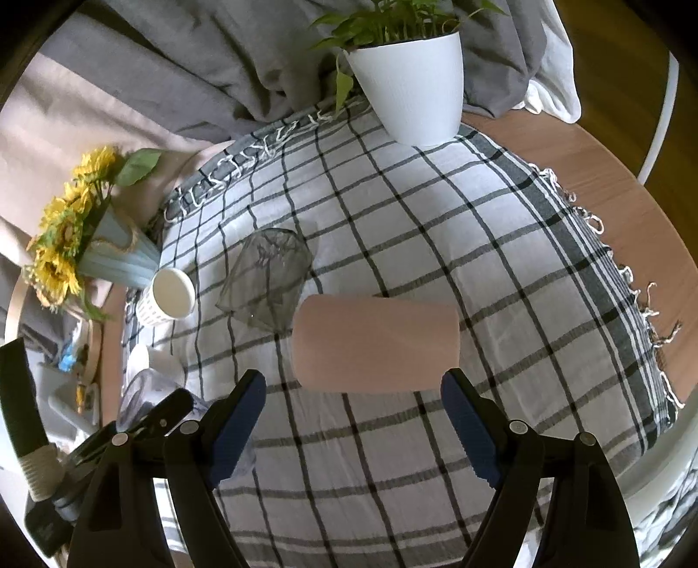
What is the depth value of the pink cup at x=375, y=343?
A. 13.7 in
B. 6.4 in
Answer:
B
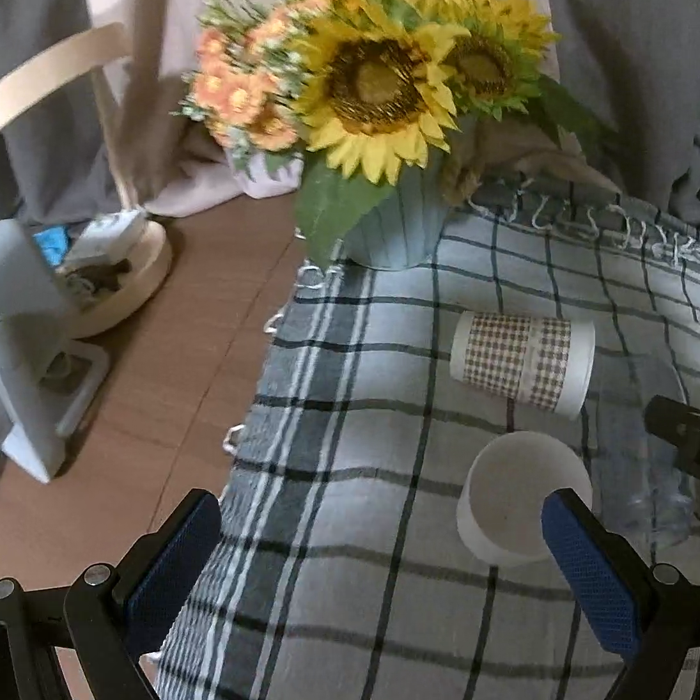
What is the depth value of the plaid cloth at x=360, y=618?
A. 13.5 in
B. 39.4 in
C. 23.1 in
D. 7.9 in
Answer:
D
